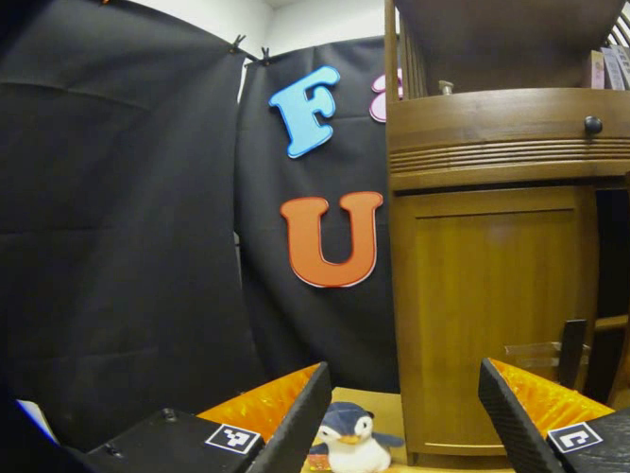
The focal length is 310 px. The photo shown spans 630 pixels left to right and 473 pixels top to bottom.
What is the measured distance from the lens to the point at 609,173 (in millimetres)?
239

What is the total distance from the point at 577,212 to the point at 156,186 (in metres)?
0.896

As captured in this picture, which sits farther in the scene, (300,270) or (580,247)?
(300,270)

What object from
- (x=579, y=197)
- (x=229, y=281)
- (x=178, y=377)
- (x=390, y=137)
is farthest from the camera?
(x=229, y=281)

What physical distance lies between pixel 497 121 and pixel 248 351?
945 millimetres

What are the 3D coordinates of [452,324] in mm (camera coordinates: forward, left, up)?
(359, -178, -137)

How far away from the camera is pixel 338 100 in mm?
939

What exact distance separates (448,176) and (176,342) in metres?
0.785

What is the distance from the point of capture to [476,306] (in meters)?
0.344

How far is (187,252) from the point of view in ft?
2.600

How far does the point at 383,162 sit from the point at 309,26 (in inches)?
46.08

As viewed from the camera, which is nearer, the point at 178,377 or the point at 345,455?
the point at 345,455

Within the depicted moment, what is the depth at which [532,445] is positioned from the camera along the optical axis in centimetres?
5.2

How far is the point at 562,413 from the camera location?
6.0cm

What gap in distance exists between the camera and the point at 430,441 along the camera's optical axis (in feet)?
1.275

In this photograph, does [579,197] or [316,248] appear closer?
[579,197]

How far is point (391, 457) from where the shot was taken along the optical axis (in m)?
0.431

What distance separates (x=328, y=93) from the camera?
3.144 feet

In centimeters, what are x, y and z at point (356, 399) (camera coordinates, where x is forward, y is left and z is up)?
(79.0, -8.6, -55.6)

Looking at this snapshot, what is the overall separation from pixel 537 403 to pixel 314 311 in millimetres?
909

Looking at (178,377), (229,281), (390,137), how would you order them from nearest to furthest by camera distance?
(390,137) → (178,377) → (229,281)

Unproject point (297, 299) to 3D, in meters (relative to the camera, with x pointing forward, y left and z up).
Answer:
(0.971, 0.063, -0.229)

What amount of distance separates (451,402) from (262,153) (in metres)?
0.945
